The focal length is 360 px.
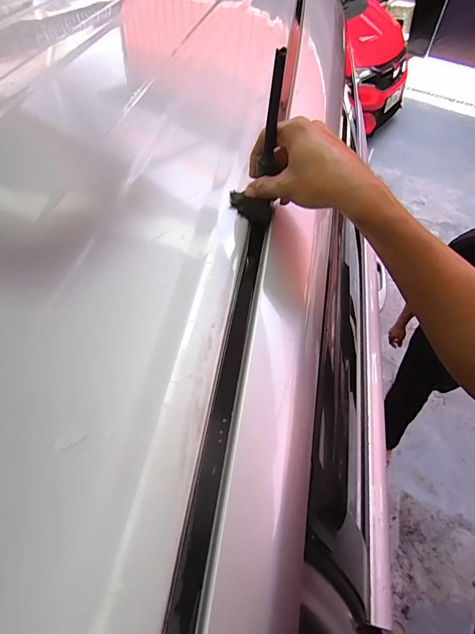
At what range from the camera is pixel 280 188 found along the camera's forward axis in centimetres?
36.2

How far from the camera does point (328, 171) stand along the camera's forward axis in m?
0.328

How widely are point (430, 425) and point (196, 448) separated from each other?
6.801 ft

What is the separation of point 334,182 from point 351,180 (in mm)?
15

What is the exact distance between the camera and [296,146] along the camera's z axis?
1.127 feet

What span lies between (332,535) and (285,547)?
1.237 feet

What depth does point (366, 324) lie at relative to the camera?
35.46 inches

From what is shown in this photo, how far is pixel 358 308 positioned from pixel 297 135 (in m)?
0.561

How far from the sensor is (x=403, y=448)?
6.693 ft

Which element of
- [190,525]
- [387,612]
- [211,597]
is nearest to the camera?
[211,597]

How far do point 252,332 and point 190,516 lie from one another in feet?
0.510

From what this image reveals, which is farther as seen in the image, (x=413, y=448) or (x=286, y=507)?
(x=413, y=448)

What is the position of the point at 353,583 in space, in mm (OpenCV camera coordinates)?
(175, 404, 552)

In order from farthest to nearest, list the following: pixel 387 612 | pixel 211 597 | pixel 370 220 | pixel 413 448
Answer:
pixel 413 448, pixel 387 612, pixel 370 220, pixel 211 597

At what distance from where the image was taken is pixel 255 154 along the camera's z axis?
0.406m

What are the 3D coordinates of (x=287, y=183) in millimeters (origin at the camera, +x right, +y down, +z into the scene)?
(48, -130, 355)

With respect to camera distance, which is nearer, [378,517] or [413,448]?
[378,517]

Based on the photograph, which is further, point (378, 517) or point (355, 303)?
point (355, 303)

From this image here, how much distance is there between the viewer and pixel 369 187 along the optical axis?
1.040ft

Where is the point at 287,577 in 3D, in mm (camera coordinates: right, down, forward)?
(35, 183, 256)

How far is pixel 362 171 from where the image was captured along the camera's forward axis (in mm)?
321

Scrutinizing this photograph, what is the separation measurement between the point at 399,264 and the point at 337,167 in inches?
4.20

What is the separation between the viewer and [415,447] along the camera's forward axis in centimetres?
200.4
